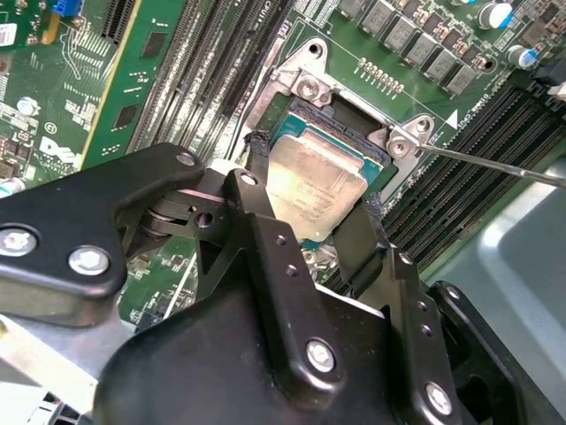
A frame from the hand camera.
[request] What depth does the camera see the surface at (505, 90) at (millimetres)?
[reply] 142 millimetres.
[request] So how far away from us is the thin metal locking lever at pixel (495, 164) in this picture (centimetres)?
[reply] 11.4 centimetres.
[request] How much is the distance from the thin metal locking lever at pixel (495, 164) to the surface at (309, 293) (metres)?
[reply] 0.082 metres.
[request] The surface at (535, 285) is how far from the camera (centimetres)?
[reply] 14.4 centimetres.
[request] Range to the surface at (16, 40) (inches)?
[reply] 4.4 inches.
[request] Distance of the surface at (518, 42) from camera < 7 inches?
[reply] Yes.
